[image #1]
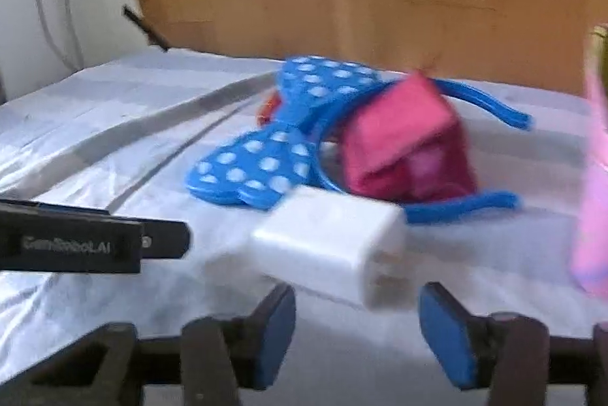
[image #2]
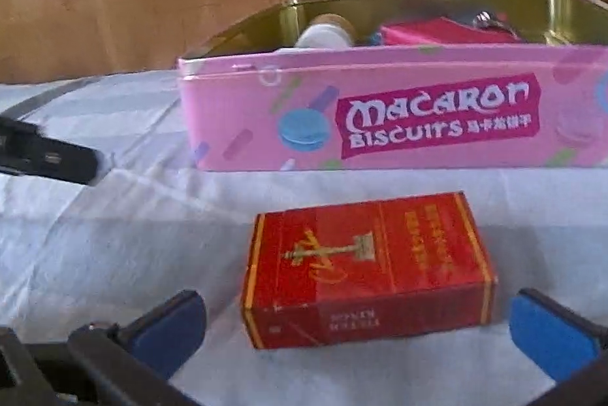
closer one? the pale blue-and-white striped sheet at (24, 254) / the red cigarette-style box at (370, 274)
the red cigarette-style box
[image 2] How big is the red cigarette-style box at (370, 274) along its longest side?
roughly 3 inches
